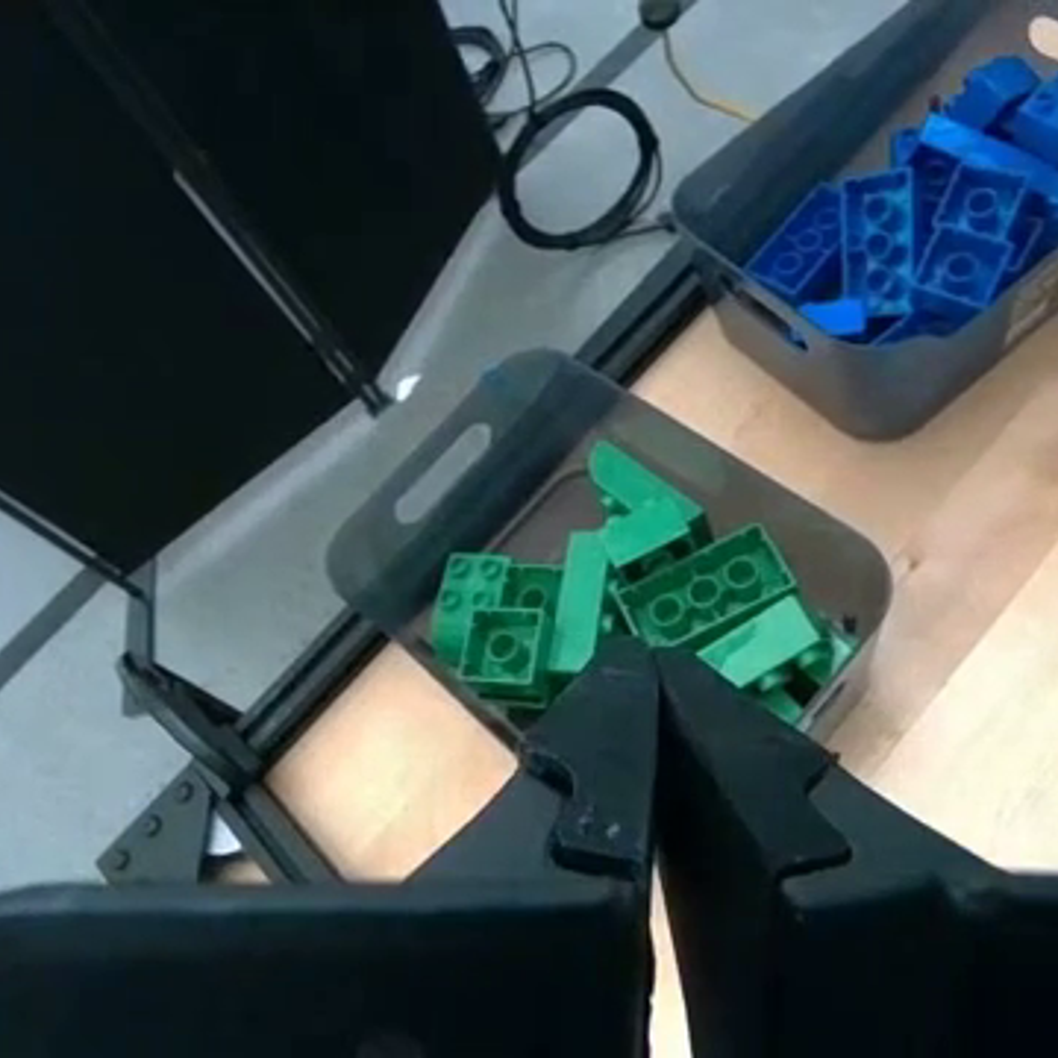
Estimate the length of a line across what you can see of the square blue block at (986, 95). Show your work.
Actual size ≈ 3.9 cm
Edges: (962, 120), (1023, 59)
Size in pixels = √((1023 - 962)² + (120 - 59)²) = 86 px
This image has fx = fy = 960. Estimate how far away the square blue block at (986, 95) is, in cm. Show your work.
Depth = focal length × actual size / size in pixels = 960 × 3.9 / 86 = 43.5 cm
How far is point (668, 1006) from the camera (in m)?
0.36
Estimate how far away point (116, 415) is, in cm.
144.5
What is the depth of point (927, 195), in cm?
43.2
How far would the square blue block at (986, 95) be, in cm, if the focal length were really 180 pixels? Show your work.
Depth = focal length × actual size / size in pixels = 180 × 3.9 / 86 = 8.2 cm
